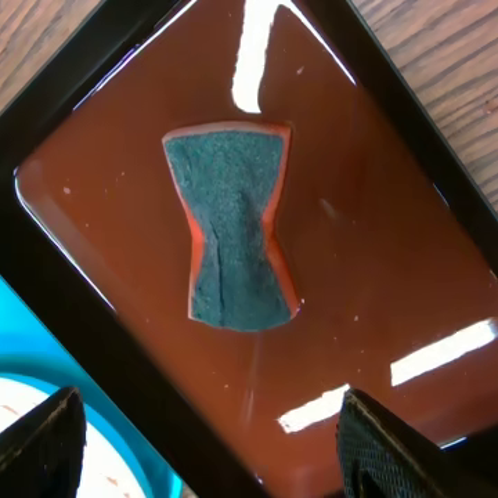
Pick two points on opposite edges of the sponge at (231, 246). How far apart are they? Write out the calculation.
True size ≈ 9.0 cm
Edges: (224, 122), (237, 329)
Size in the image = √((237 − 224)² + (329 − 122)²) = 207 px
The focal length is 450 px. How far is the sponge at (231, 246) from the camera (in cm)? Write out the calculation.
Distance = focal length × true size ÷ size in the image = 450 × 9.0 ÷ 207 = 19.6 cm
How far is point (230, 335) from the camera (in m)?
0.242
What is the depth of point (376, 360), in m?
0.228
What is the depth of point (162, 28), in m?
0.199
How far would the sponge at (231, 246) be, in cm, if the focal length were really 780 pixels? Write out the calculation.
Distance = focal length × true size ÷ size in the image = 780 × 9.0 ÷ 207 = 33.9 cm
